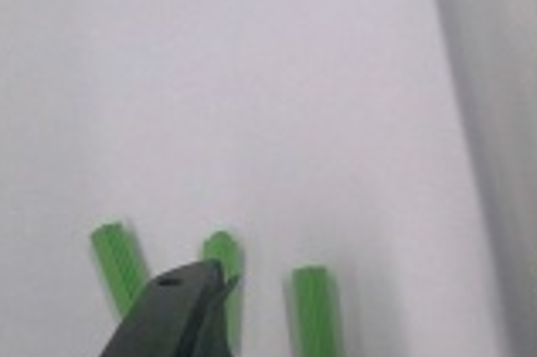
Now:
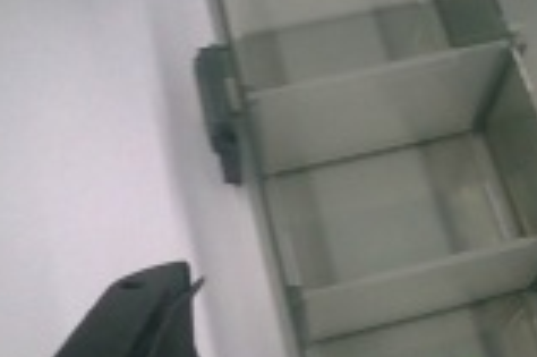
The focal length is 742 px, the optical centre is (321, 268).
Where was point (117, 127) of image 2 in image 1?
out of view
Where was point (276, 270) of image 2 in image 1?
out of view
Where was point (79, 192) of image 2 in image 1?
out of view
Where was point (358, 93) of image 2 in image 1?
out of view
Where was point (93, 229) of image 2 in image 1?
out of view
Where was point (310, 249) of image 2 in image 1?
out of view
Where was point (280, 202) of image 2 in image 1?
out of view
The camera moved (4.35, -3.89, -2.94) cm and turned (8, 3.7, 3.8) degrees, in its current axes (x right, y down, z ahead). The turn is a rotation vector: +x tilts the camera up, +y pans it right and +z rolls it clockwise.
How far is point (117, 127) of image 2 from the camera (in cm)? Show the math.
In image 1: out of view, so can't triangulate
Depth by eye ≈ 21.1 cm
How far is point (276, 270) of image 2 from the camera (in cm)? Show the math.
In image 1: out of view, so can't triangulate
Depth by eye ≈ 15.6 cm
